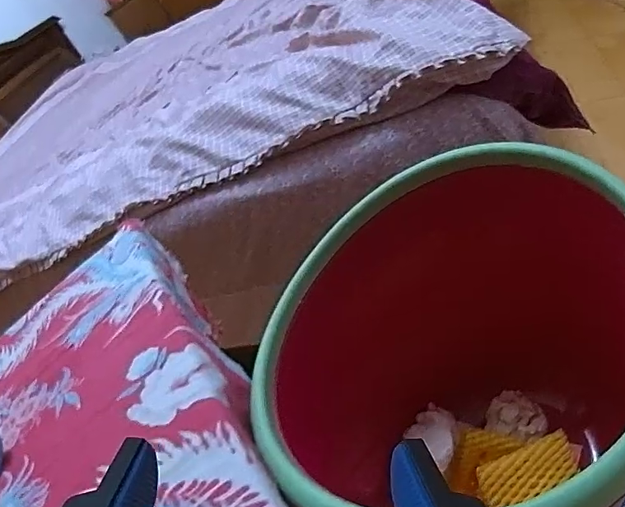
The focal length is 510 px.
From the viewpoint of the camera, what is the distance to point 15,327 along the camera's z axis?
0.449m

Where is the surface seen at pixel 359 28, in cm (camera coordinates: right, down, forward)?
(6.6, -30.5, 64.0)

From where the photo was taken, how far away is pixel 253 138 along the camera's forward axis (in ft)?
2.269

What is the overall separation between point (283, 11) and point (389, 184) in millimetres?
1044

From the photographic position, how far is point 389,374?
15.40 inches

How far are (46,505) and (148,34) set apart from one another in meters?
3.399

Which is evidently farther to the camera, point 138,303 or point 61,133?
point 61,133

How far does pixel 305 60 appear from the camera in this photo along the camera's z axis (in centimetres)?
67.4

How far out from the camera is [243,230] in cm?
72.0

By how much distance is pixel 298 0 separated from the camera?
1.245 m

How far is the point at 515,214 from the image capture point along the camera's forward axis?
32.1 centimetres

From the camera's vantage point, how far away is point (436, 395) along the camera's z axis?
42.2 centimetres

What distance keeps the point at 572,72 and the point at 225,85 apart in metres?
1.157

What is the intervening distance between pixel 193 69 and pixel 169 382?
110.3cm

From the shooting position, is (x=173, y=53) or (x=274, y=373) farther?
(x=173, y=53)

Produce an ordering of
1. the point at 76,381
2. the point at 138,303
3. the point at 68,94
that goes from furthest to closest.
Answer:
the point at 68,94, the point at 138,303, the point at 76,381

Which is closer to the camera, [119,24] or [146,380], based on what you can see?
[146,380]

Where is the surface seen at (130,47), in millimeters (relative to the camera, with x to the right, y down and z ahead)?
(-891, -1068, 2316)

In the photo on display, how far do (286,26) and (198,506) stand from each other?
100.7 cm

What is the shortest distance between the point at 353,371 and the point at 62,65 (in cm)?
285.0

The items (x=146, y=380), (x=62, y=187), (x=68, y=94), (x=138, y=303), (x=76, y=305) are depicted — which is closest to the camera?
(x=146, y=380)

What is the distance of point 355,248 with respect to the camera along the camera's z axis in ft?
1.140

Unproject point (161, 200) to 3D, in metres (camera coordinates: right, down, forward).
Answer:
(-0.229, -0.085, 0.757)
